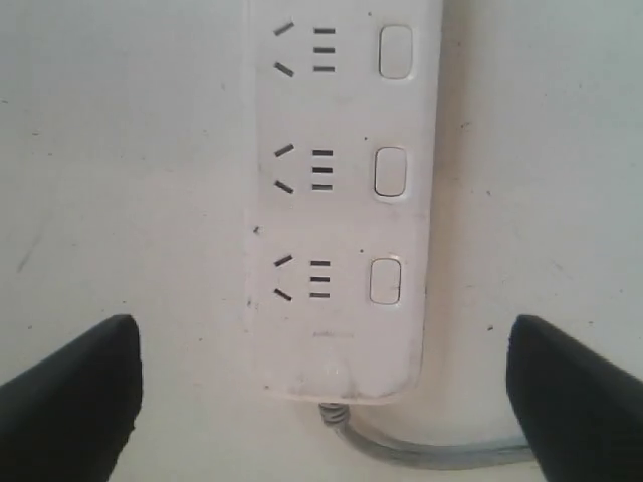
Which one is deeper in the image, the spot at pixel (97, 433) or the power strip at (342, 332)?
I think the power strip at (342, 332).
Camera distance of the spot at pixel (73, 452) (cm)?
I'd estimate 9.0 centimeters.
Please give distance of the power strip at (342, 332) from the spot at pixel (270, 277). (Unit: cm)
Looks like 3.4 centimeters.
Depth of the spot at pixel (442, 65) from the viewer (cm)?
About 20.2 centimeters from the camera.
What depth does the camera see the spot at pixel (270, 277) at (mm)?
188 millimeters, roughly.
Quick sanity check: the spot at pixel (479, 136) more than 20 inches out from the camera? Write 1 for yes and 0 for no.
0
